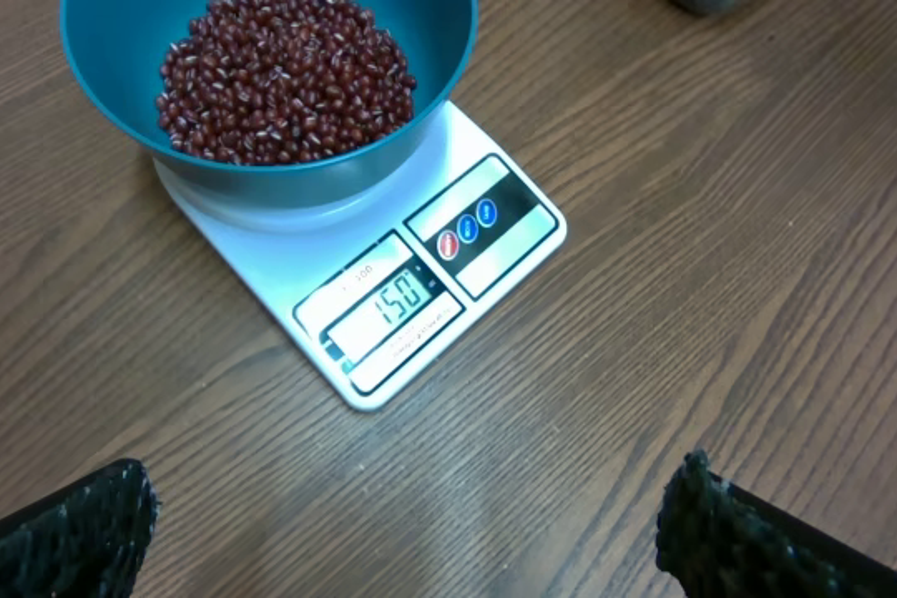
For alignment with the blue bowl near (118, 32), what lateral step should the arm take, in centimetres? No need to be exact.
left 13
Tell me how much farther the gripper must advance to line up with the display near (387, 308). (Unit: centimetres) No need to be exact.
17
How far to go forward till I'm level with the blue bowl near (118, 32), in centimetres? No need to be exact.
20
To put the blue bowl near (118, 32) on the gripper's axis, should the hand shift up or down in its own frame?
up
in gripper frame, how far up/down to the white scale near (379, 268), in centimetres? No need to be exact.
down 3
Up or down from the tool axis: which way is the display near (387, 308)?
down
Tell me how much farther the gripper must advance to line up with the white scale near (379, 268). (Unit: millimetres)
180
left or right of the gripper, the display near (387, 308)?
left
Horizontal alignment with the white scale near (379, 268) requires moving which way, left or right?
left
